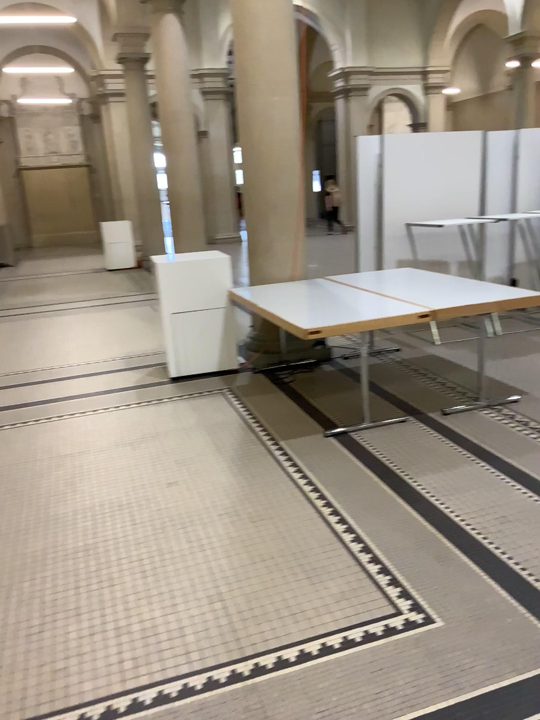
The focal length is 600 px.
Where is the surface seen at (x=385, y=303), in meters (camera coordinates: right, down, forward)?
(0.76, -0.31, 3.89)

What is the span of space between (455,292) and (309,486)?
192 centimetres

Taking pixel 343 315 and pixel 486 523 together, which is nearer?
pixel 486 523

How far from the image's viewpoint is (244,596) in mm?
2320

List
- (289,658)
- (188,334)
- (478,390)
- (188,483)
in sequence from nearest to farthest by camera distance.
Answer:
(289,658) → (188,483) → (478,390) → (188,334)

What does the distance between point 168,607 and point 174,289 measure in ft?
9.88

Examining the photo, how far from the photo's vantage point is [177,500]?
10.0 feet

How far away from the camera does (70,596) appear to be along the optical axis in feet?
7.81

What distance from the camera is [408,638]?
2.06 m

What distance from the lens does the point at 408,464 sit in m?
3.27

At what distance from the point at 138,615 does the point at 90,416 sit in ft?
7.36

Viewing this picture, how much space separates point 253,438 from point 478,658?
2024mm

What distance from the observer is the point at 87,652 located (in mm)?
2088

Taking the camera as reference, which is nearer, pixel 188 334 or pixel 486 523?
pixel 486 523

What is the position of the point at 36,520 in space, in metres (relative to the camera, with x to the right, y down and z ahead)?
(-1.14, 0.83, 2.95)

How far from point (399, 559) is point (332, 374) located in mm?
2444

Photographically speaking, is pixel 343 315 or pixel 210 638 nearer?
pixel 210 638

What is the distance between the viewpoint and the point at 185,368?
4883 millimetres

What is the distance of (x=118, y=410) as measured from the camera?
436cm

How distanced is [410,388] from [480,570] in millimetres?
2125

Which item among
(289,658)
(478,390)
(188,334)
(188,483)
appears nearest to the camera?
(289,658)

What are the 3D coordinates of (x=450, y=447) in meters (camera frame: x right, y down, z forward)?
(1.04, 0.55, 3.45)

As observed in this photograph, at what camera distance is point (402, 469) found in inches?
126
